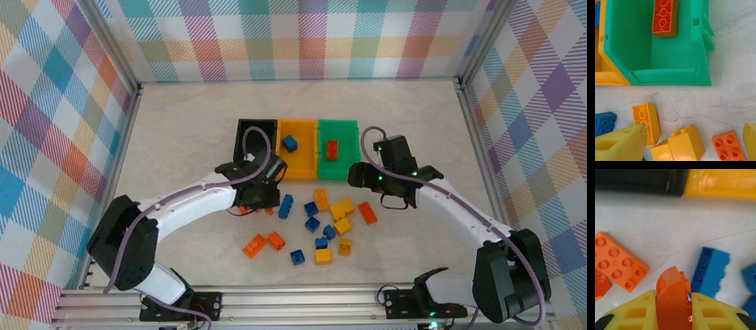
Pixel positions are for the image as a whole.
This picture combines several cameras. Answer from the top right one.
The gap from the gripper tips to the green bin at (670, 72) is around 0.088m.
